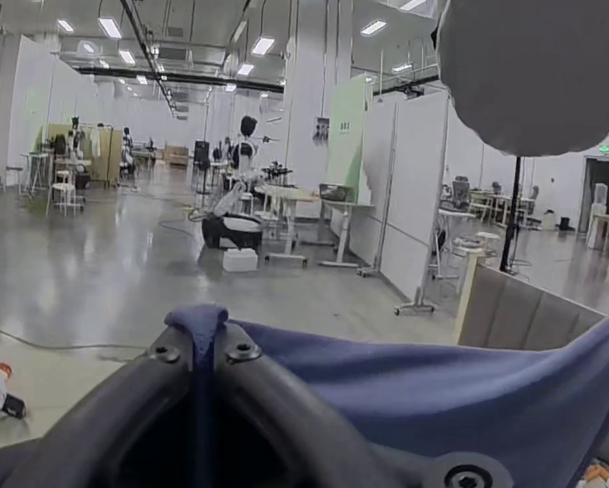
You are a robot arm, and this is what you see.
Under 0.56 metres from the camera, point (43, 399)?
A) Yes
B) No
=> B
Estimate the real-world distance between point (43, 399) and point (172, 265).
A) 2.81 metres
B) 1.53 metres
=> A
Is point (158, 323) or point (409, 112) the nearer one?
A) point (409, 112)
B) point (158, 323)
=> B
Point (172, 265) further away than point (264, 259)?
A) Yes
B) No
=> B
Compute the depth of point (161, 281) in camera coordinates.
A) 3.05 metres
B) 1.67 metres
=> A
So how far away from us is point (85, 253) in this picture?
A) 0.71 metres
B) 7.11 metres
C) 3.29 metres
D) 1.53 metres
=> C
Distance, point (264, 259) to point (158, 323)?
A) 2.86 metres
B) 1.95 metres
=> B
